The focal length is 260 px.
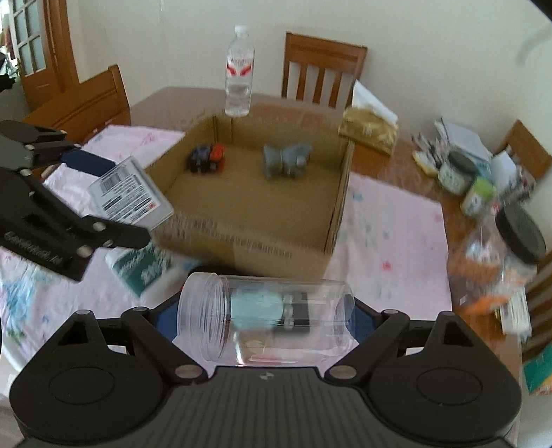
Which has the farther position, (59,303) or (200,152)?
(200,152)

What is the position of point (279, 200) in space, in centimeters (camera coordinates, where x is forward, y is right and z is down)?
(37.6, 0.5, -3.4)

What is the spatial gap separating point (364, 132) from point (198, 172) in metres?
0.36

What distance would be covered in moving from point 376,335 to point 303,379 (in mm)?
33

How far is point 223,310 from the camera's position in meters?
0.11

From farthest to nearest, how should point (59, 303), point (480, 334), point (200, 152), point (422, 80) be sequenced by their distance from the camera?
point (422, 80), point (200, 152), point (480, 334), point (59, 303)

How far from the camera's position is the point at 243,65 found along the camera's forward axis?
1.588ft

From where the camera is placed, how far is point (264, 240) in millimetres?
244

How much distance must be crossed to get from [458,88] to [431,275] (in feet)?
3.98

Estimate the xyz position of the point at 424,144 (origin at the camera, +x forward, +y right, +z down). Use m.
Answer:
(0.577, 0.384, -0.208)

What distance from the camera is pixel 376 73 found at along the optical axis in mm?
1065

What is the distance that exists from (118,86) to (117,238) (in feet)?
2.27

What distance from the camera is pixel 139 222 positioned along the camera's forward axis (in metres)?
0.17

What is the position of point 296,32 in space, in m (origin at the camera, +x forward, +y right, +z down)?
(1.019, 0.106, -0.931)

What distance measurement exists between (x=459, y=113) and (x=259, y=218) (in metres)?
1.34

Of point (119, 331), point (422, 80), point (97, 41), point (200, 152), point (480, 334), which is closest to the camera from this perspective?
point (119, 331)

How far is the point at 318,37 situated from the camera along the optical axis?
1005 mm

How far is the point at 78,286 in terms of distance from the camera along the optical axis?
261mm

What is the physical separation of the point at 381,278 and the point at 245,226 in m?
0.19

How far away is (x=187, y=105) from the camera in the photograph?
0.62 m

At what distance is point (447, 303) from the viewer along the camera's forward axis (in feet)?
0.96

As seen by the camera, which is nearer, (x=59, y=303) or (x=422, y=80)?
(x=59, y=303)

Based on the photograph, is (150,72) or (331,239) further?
(150,72)
